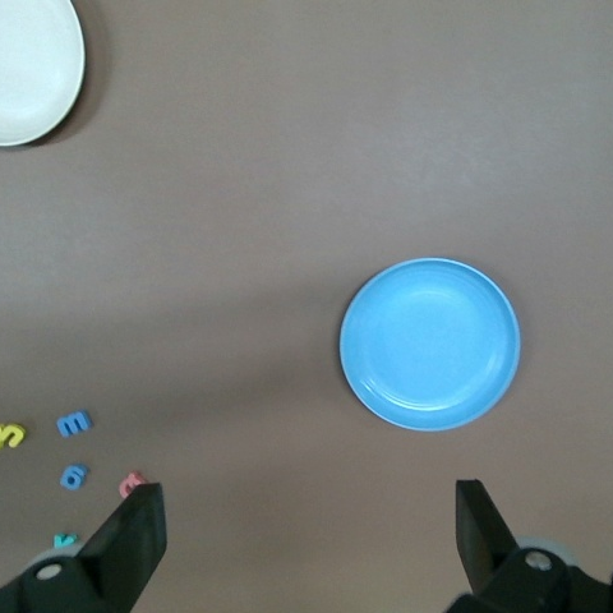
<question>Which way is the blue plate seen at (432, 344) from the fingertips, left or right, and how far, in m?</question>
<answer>Right by 0.116m.</answer>
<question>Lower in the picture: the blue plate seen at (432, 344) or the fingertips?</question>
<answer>The fingertips.</answer>
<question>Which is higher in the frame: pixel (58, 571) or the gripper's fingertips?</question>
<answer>The gripper's fingertips.</answer>
